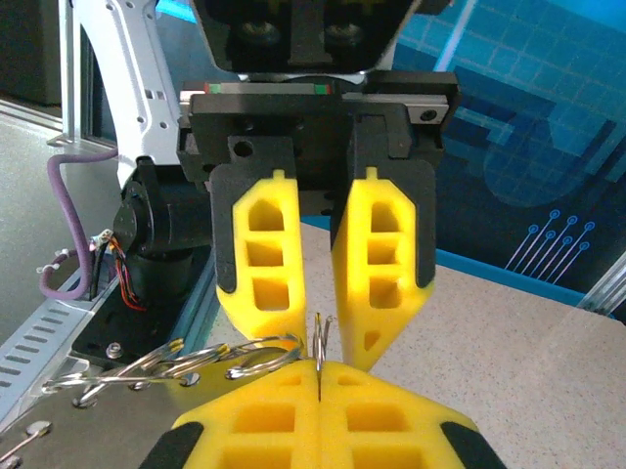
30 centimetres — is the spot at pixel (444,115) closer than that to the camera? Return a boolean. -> true
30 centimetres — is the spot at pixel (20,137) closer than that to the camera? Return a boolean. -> false
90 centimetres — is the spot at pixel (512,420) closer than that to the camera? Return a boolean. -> true
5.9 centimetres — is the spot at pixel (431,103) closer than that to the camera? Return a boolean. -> false
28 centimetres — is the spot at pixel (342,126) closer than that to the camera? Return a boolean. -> true
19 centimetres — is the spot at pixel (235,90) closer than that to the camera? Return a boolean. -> true
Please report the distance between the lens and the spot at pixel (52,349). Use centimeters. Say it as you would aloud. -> thirty-two centimetres
